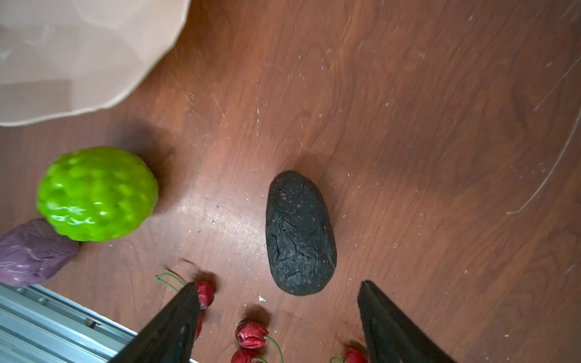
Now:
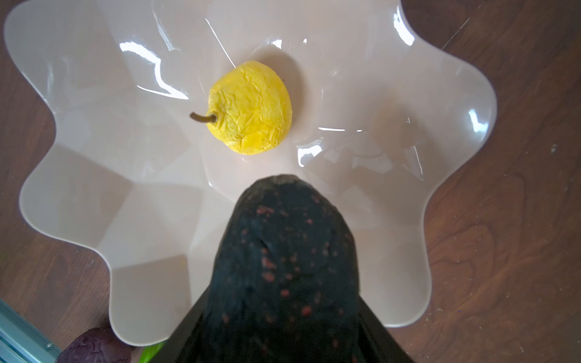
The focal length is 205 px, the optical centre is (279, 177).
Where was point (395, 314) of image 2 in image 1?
out of view
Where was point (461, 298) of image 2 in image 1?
[343, 28]
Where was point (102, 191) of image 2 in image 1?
out of view
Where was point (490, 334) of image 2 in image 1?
[385, 53]
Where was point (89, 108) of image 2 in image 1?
out of view
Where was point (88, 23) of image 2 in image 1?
out of view
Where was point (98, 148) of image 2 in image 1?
out of view
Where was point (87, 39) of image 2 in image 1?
out of view
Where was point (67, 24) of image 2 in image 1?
out of view
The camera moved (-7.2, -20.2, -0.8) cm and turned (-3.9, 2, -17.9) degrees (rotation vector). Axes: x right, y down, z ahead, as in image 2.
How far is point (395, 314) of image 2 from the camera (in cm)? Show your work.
Match in image 1: out of view, so can't triangulate
Estimated depth ≈ 11.2 cm
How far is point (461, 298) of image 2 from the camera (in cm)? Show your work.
Match in image 1: (343, 28)
Lens distortion: small, but non-square pixels can throw off triangulation
Estimated depth ≈ 17.2 cm
